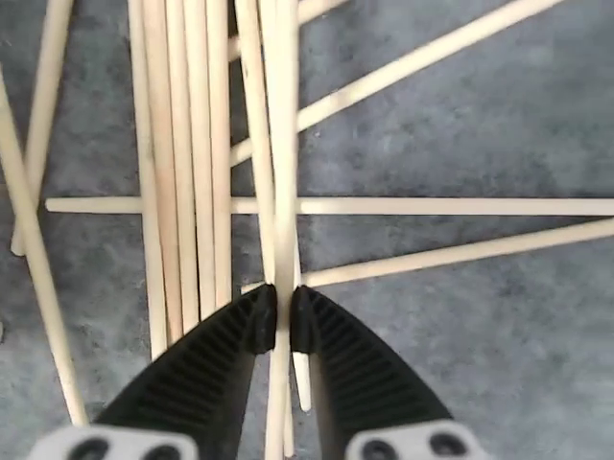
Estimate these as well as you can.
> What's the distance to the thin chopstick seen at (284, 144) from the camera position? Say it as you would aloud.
Twelve centimetres
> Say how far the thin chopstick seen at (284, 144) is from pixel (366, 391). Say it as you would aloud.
Seven centimetres
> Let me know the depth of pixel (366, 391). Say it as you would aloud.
Nine centimetres
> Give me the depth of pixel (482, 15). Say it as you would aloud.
Twelve centimetres
